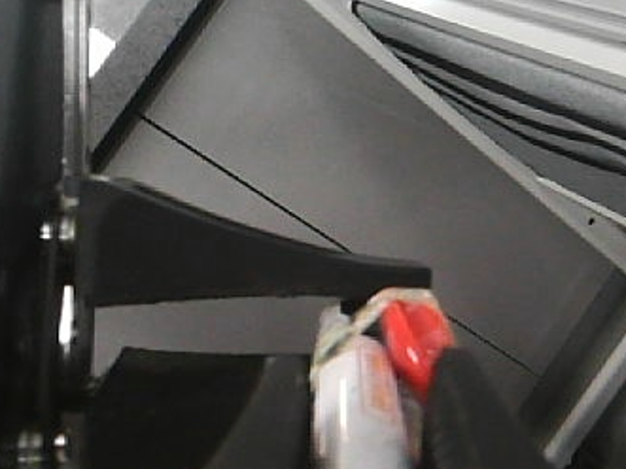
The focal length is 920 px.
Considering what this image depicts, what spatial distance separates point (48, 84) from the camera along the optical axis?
19.2cm

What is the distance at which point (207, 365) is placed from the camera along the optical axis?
194 millimetres

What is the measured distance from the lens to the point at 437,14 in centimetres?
57.9

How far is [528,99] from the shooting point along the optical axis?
0.623m

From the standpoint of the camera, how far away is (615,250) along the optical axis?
3.672 feet

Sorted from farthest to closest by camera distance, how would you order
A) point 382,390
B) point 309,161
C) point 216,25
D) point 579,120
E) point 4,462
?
point 309,161, point 216,25, point 579,120, point 4,462, point 382,390

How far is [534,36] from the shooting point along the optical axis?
0.501 metres

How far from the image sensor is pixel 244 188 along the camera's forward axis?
3.019 ft

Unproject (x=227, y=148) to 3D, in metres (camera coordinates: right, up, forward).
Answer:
(-0.082, 0.083, 0.895)

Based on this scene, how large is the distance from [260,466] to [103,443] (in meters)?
0.096

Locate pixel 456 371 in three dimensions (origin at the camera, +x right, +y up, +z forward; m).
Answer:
(0.017, -0.016, 0.107)

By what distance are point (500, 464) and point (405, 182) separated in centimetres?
91.5

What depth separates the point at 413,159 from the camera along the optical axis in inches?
38.79

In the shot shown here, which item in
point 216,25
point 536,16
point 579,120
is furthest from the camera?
point 216,25

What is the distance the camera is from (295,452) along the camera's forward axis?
90mm

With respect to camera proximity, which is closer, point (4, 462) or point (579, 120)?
point (4, 462)

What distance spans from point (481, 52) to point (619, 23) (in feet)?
0.776

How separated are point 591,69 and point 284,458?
420 mm

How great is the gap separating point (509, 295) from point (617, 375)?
20.2 cm

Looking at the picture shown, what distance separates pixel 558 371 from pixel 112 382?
1.118 m

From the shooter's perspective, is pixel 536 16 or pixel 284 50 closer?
pixel 536 16

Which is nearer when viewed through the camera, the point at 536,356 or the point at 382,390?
the point at 382,390

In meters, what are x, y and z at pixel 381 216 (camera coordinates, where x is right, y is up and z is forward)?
(0.074, 0.019, 1.004)
